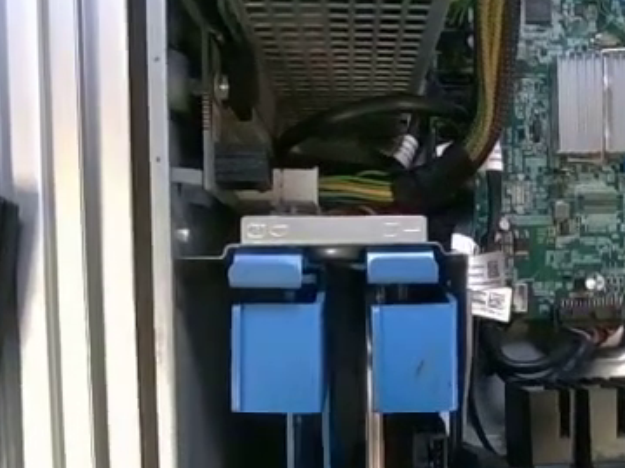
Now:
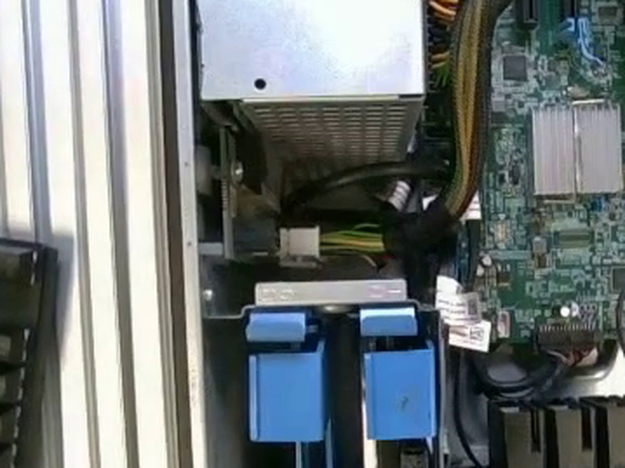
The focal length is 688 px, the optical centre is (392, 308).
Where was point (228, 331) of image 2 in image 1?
[209, 285]
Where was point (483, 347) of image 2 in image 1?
[503, 316]
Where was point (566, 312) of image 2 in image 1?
[591, 285]
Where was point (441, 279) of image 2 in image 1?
[456, 237]
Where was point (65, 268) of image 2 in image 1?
[28, 228]
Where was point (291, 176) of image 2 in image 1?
[285, 114]
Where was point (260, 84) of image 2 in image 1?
out of view
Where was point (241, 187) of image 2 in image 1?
[226, 109]
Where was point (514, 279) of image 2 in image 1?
[533, 247]
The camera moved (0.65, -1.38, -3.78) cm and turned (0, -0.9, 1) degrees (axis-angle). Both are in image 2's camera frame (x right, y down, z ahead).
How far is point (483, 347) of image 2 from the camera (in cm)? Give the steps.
Same point in image 1: (503, 316)
Lens distortion: small
With the camera's turn undone = (503, 316) rotated by (0, 0.9, -1) degrees = (514, 314)
Parallax in y = 314 - 347 = -33 px
Pixels from centre = 314 - 308 = 6 px
Depth = (focal length · move down - pixels from centre · move ahead) / parallax = (688 · (-1.38) - 6 · (-3.78)) / (-33) = (-949.44 - (-22.68)) / (-33) = -926.76 / (-33) = 28.1 cm
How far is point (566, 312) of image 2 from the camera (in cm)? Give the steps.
Same point in image 1: (591, 285)
Lens distortion: small
With the camera's turn undone = (591, 285) rotated by (0, 0.9, -1) degrees = (602, 281)
Parallax in x = 602 - 566 = 36 px
Pixels from centre = 602 - 392 = 210 px
Depth = (focal length · move right - pixels from centre · move ahead) / parallax = (688 · 0.65 - 210 · (-3.78)) / 36 = (447.2 - (-793.8)) / 36 = 1241 / 36 = 34.5 cm
